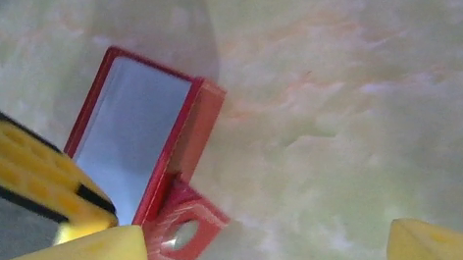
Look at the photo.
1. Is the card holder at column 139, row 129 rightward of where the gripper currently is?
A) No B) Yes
A
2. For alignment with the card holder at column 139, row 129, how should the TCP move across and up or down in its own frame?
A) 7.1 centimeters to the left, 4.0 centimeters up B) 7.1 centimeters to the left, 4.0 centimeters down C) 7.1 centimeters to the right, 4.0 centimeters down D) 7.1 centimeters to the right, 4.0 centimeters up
B
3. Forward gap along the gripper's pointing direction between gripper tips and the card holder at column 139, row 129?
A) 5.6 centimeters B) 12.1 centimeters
B
